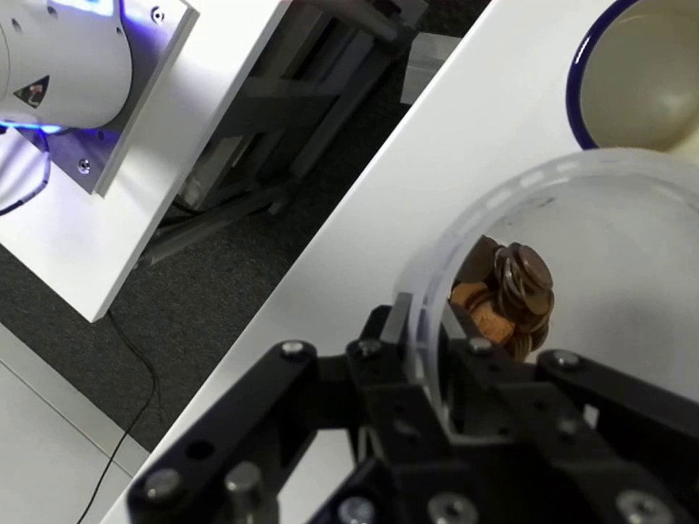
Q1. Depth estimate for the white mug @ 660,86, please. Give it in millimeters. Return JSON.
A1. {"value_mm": 301}

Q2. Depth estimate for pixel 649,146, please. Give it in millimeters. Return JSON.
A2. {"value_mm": 309}

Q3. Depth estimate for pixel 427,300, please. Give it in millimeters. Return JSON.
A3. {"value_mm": 158}

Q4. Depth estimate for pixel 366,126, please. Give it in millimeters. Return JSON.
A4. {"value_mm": 1266}

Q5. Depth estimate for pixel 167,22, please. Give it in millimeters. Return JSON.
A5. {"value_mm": 510}

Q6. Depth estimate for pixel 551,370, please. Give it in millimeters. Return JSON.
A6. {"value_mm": 120}

